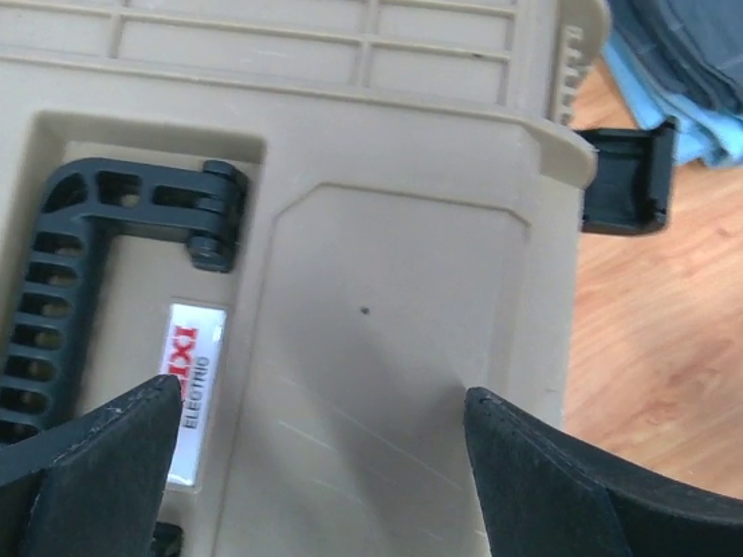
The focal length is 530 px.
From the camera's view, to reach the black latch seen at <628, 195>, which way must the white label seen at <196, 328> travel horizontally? right
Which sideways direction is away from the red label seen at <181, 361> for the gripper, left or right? right
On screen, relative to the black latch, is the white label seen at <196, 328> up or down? down
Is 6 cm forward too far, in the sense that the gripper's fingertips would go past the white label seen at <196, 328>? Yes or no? yes
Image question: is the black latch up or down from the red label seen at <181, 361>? up
